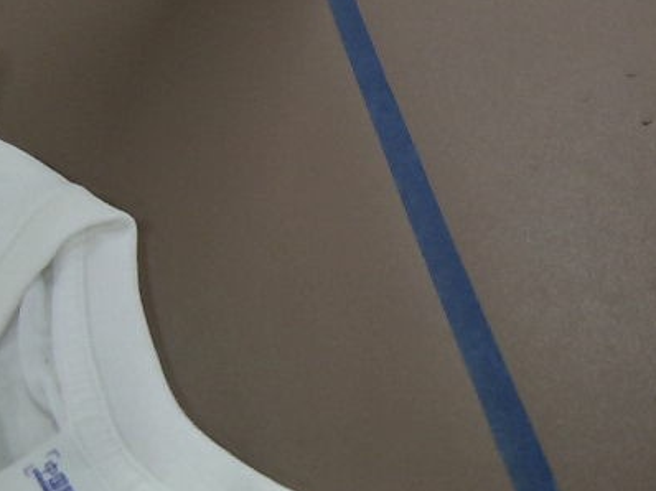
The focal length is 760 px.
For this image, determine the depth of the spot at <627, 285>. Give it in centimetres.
The spot at <627, 285> sits about 20.1 centimetres away.
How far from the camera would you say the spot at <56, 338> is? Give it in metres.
Estimated at 0.236 metres.
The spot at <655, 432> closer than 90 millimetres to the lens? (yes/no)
No
